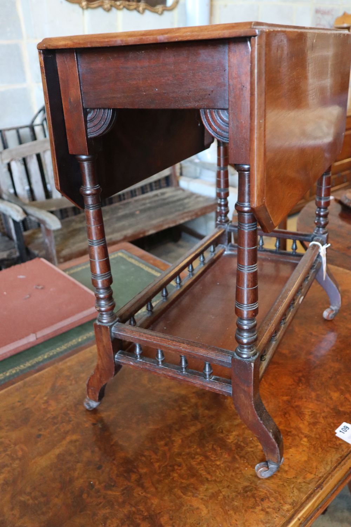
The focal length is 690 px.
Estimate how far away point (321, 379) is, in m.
1.29
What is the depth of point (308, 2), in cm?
345.0
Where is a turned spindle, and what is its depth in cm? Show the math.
Position in the image: (246, 268)
Endpoints: (243, 164), (246, 357)
Span in the image = sqrt((246 - 243)^2 + (357 - 164)^2) = 193 px
Real span ≈ 28.1 cm
Depth = focal length * real span / span in the image = 690 * 28.1 / 193 = 100.5 cm
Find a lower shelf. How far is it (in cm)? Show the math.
Position in the image: (218, 306)
Endpoints: (146, 357), (292, 255)
Span in the image = sqrt((292 - 146)^2 + (357 - 255)^2) = 178 px
Real span ≈ 34.6 cm
Depth = focal length * real span / span in the image = 690 * 34.6 / 178 = 134.1 cm
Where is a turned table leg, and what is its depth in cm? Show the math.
Position in the image: (248, 336)
Endpoints: (238, 165), (261, 477)
Span in the image = sqrt((261 - 238)^2 + (477 - 165)^2) = 313 px
Real span ≈ 46.9 cm
Depth = focal length * real span / span in the image = 690 * 46.9 / 313 = 103.4 cm
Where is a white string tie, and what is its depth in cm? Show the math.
Position in the image: (322, 255)
Endpoints: (318, 241), (324, 279)
Span in the image = sqrt((324 - 318)^2 + (279 - 241)^2) = 38 px
Real span ≈ 7.9 cm
Depth = focal length * real span / span in the image = 690 * 7.9 / 38 = 143.4 cm
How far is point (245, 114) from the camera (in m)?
0.91
